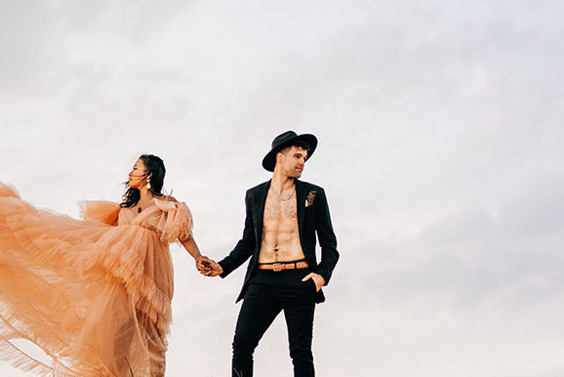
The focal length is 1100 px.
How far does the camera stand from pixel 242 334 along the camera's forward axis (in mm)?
9544

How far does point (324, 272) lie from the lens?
9578 mm

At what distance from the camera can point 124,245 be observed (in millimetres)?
9375

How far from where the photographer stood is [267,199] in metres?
9.76

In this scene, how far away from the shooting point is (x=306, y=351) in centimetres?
943

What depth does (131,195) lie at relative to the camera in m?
9.87

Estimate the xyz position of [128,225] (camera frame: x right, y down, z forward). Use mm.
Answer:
(-1358, 325, 9603)

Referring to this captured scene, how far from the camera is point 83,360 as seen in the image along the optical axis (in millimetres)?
9273

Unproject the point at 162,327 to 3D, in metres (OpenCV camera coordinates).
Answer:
(-1.06, 1.23, 9.64)

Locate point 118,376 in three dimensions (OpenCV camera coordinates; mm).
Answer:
(-1396, 1603, 9274)

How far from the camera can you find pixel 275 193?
975cm

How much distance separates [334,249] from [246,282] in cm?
83

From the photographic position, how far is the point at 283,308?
966 cm
